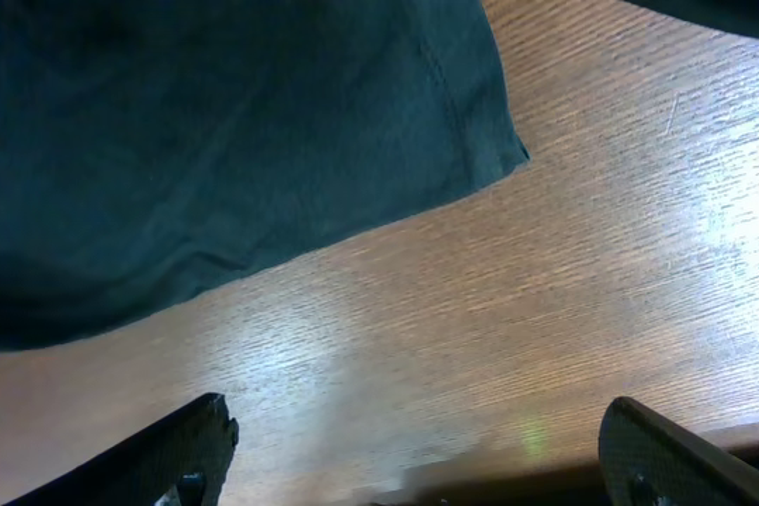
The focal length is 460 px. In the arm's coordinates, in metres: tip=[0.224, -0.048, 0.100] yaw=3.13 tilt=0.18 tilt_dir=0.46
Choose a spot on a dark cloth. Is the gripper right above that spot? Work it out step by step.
Dark cloth: at (210, 134)
Spot straight below the gripper: (459, 208)
Offset right in the image ≈ -0.106 m
Offset up in the image ≈ 0.027 m
Image right, in the arm's axes = (cos(yaw), sin(yaw)) = (cos(3.13), sin(3.13)) = (-1.000, 0.012)
Image up, in the arm's axes = (-sin(yaw), cos(yaw)) = (-0.012, -1.000)
Move = offset right × image right + offset up × image up = -0.106 × (-1.000, 0.012) + 0.027 × (-0.012, -1.000) = (0.106, -0.028) m
Goal = tip + move = (0.224, -0.048) + (0.106, -0.028) = (0.330, -0.076) m
Distance to move = √(0.106² + (-0.028)²) = 0.110 m
Lined up (within 0.02 m)? 0.110 ≥ 0.02, so no
